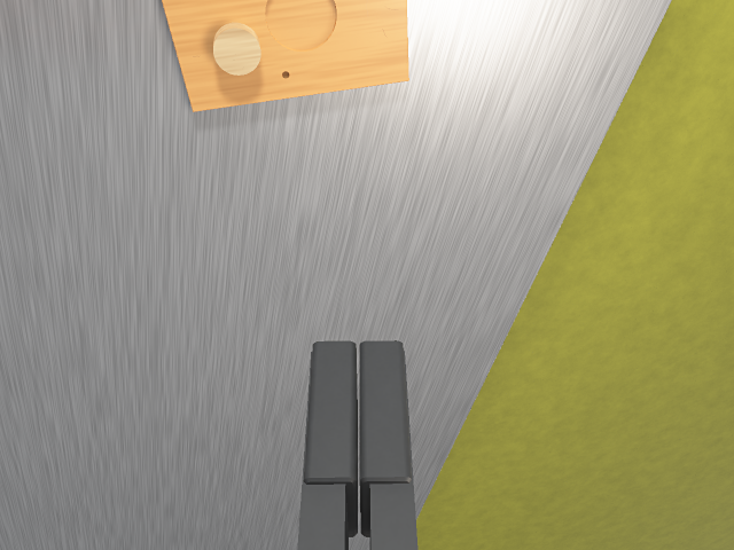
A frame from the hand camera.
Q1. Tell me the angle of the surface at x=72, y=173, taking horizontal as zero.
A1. 0 deg.

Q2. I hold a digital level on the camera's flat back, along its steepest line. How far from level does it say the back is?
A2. 41 deg.

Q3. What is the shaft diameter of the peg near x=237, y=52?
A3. 1 inch.

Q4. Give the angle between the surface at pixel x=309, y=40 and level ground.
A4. 1 deg.

